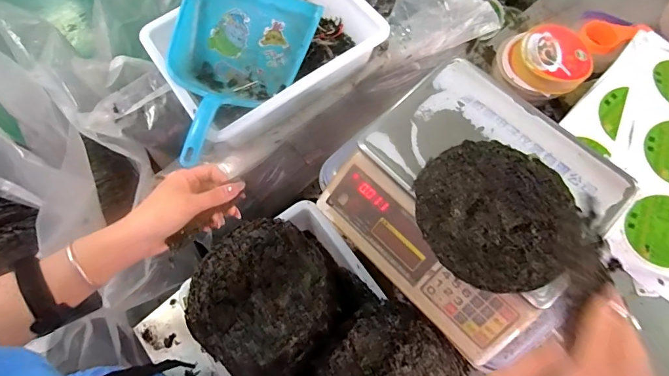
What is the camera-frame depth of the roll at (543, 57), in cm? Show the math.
Edges: (495, 61), (593, 61)
Real size across the line of sight: about 20.2 cm
Size in pixels = 593 - 495 = 98 px
Focal length: about 410 px
Distance = focal length * real size / size in pixels = 410 * 20.2 / 98 = 84.5 cm
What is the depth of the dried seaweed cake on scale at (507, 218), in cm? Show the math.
Edges: (415, 211), (579, 211)
Real size across the line of sight: about 21.2 cm
Size in pixels = 579 - 415 = 164 px
Distance = focal length * real size / size in pixels = 410 * 21.2 / 164 = 53.0 cm
